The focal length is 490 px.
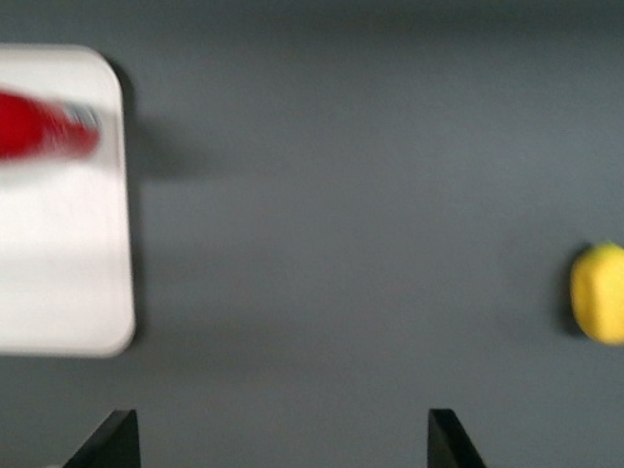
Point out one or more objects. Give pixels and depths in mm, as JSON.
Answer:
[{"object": "tray", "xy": [9, 263], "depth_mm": 436}, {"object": "bottle", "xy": [4, 125], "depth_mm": 286}, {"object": "yellow lemon", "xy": [609, 293], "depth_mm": 398}]

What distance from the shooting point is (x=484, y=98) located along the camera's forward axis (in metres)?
0.416

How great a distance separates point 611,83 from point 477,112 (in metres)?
0.114

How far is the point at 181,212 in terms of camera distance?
0.431 metres

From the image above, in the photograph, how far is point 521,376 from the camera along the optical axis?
0.458 meters

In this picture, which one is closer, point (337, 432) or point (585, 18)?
point (585, 18)

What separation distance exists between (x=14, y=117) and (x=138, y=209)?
0.491ft

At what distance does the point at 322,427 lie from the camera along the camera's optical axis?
0.466m

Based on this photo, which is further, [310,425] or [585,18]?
[310,425]

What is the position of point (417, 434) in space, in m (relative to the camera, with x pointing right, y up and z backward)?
(0.102, -0.193, -0.467)

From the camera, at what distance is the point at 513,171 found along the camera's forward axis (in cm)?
42.6

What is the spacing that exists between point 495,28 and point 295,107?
6.93 inches

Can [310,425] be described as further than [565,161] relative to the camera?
Yes

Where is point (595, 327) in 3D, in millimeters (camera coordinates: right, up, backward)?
(237, -78, -408)

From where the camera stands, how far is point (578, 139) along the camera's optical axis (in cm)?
42.2

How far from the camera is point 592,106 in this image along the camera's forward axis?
41.7 centimetres

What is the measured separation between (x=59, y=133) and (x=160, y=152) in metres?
0.094

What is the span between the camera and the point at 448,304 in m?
0.446
